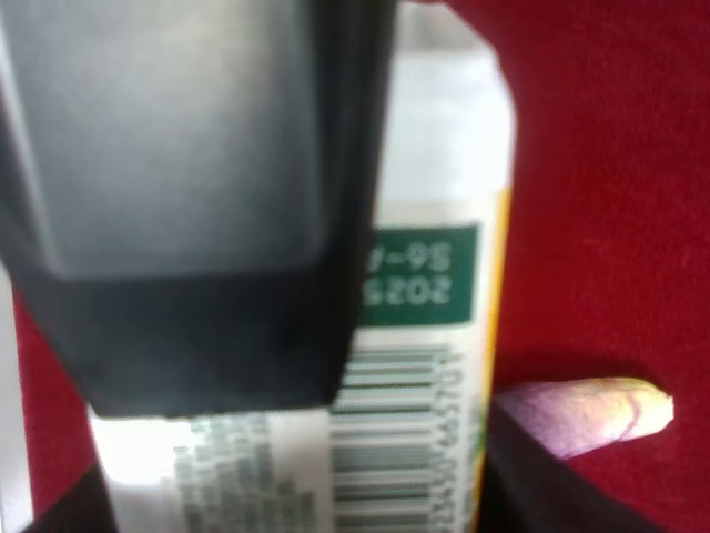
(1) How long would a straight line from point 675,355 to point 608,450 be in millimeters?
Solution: 52
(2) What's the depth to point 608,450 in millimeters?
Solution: 301
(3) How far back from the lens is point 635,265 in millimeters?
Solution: 313
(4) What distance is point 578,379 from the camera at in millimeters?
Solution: 300
